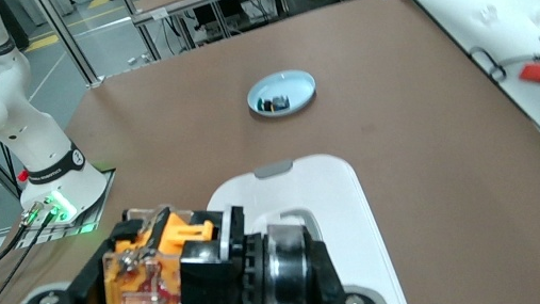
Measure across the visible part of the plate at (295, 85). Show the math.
True size: about 18.5 cm
Edge pixels: (249, 107), (314, 81)
Size in pixels = sqrt((314 - 249)^2 + (107 - 81)^2) = 70 px
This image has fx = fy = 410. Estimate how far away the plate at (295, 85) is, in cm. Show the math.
Depth = focal length * true size / size in pixels = 410 * 18.5 / 70 = 108.4 cm
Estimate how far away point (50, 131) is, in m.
0.883
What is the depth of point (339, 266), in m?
0.534
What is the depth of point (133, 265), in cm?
12.3
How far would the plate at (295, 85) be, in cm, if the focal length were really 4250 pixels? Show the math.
Depth = focal length * true size / size in pixels = 4250 * 18.5 / 70 = 1123.2 cm
